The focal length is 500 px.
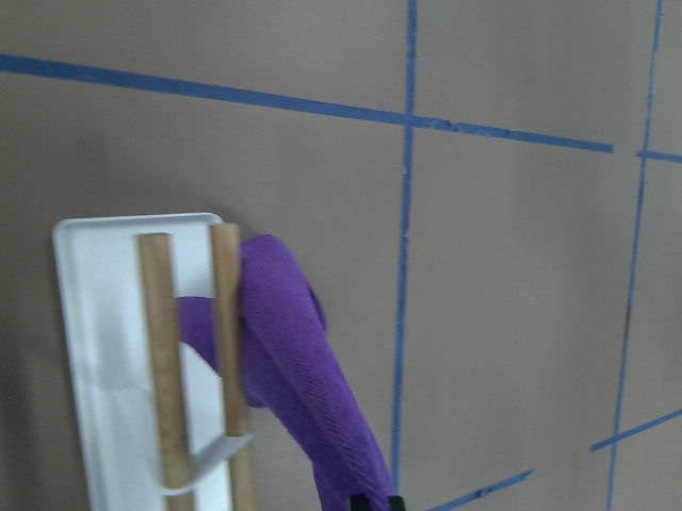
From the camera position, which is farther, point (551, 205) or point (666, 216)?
point (666, 216)

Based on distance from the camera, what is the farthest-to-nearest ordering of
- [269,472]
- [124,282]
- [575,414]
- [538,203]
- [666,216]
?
[666,216], [575,414], [538,203], [269,472], [124,282]

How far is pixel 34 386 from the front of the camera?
318 mm

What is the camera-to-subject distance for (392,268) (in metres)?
0.46

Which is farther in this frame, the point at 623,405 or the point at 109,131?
the point at 623,405

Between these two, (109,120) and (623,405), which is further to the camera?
(623,405)

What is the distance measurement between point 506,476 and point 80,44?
59.4 centimetres

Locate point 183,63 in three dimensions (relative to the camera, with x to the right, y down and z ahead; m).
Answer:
(-0.108, -0.134, 0.340)

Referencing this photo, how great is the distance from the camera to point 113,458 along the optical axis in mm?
346

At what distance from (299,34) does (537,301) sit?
0.39 metres

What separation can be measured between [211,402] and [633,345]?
59.6cm

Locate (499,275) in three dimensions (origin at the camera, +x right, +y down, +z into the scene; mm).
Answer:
(169, 18, 532)

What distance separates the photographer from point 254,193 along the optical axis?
379 millimetres

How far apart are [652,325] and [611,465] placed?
210 millimetres

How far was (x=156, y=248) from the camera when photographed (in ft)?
0.72

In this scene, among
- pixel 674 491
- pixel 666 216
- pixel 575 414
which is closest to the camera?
pixel 575 414

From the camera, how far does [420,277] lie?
47.6cm

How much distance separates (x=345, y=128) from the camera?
1.355ft

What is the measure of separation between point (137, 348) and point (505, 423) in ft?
1.37

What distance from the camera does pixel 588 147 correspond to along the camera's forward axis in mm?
585

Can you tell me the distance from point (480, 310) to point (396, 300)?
113 mm

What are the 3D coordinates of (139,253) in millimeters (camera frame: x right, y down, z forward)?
(-90, -2, 220)

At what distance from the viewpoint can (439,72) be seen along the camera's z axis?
0.46m
